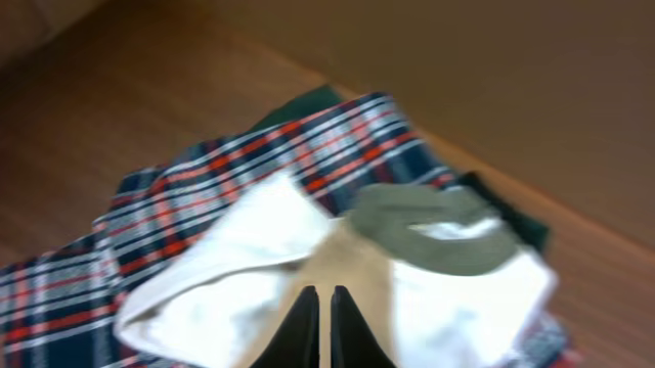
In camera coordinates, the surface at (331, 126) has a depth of 0.208 meters.
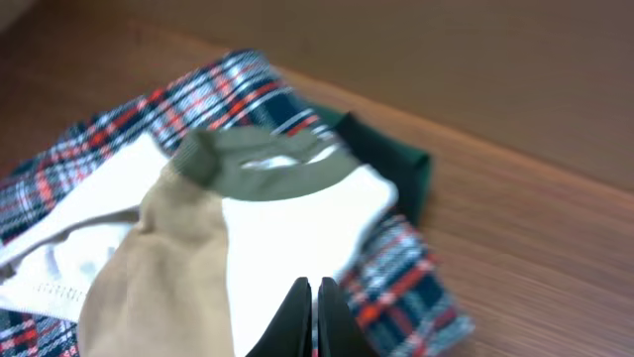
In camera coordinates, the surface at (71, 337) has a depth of 0.165 meters.
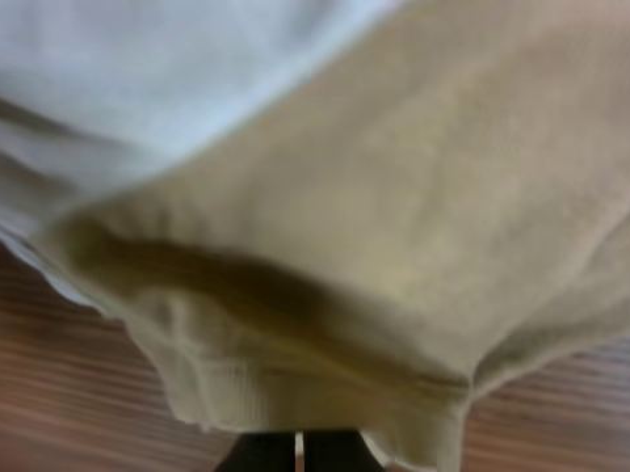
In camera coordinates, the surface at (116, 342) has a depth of 0.137 meters.
